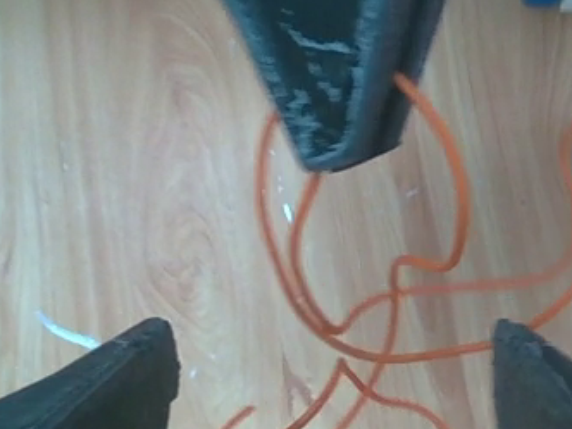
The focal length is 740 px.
I want to know how far the surface at 261,233 is from the camera.

32.1 centimetres

Which is farther away in this picture, the surface at 104,352 or the surface at 484,100?

the surface at 484,100

Would you say the surface at 435,421 lies more than 10 centimetres from where the camera is?

yes

Give the depth of the surface at 166,247 relative to the camera.

32.5 centimetres

what's the real distance the surface at 166,247 to the surface at 293,178

6.2 centimetres

